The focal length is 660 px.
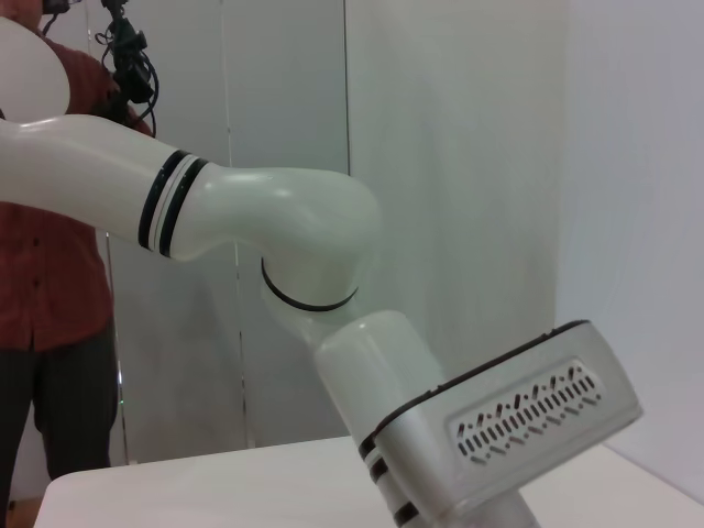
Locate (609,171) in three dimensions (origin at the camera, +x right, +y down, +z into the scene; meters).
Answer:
(0.265, -0.101, 0.710)

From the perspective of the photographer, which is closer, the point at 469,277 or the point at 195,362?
the point at 469,277

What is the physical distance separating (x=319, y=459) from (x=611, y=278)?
14.36 inches

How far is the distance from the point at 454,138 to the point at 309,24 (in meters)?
0.64

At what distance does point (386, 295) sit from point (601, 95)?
41.34 inches

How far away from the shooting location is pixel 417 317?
1.55m

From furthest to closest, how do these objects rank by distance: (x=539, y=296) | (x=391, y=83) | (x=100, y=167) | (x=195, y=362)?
(x=195, y=362), (x=391, y=83), (x=539, y=296), (x=100, y=167)

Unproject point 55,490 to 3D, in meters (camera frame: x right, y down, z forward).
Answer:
(-0.290, 0.214, 0.642)

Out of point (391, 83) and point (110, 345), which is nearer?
point (110, 345)

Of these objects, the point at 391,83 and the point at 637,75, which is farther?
the point at 391,83

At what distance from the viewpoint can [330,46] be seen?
5.783 ft

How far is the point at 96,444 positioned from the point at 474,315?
826mm

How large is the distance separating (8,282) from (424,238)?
2.744ft

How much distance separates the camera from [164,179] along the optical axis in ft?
1.30

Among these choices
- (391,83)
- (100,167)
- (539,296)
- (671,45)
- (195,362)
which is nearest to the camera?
(100,167)

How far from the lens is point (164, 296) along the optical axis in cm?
175.9

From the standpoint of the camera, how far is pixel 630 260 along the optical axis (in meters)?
0.69

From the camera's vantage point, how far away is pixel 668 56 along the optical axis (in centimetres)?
63.0

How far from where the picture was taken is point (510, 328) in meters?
1.19

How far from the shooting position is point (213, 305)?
1.80 meters

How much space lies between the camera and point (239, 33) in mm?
1696

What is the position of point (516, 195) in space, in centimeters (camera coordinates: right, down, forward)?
(27.0, -12.2, 114.4)

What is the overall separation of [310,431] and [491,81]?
1.16 m
